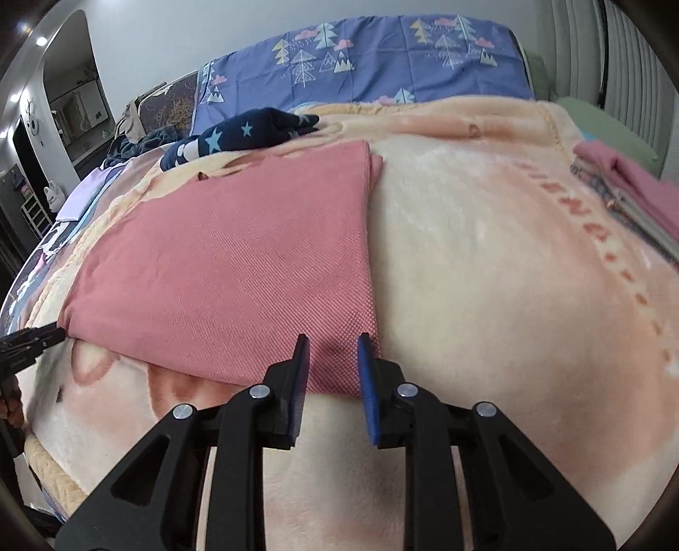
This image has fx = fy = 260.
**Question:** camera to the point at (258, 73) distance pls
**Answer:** 83.4 centimeters.

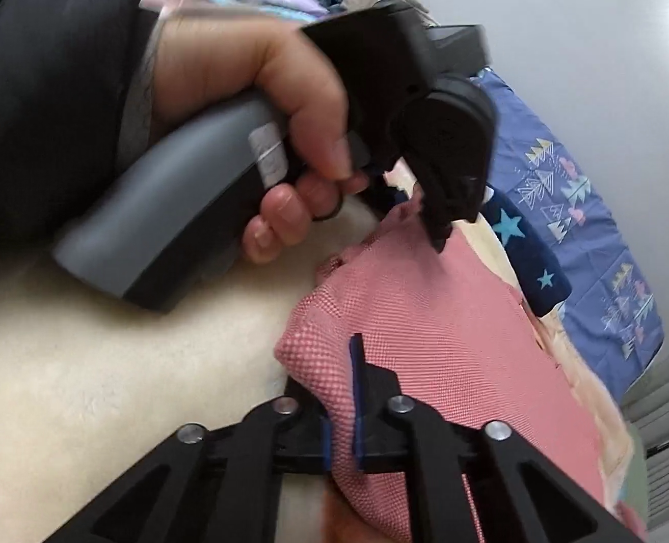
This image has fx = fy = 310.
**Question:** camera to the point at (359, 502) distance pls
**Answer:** 7.7 centimeters.

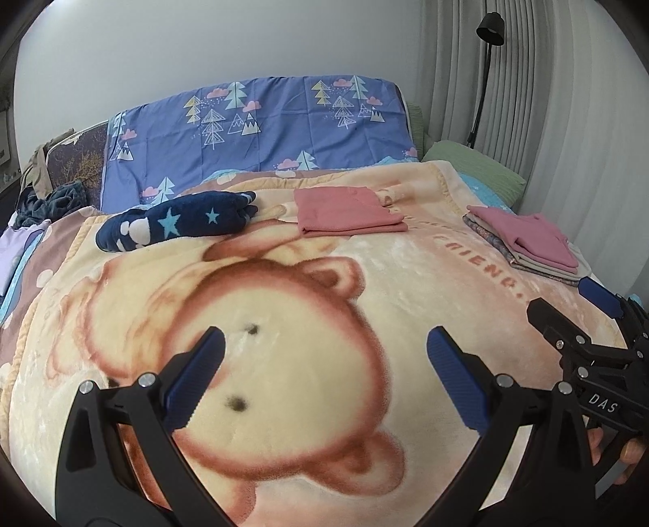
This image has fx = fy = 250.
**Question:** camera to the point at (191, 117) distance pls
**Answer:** 83.2 centimeters.

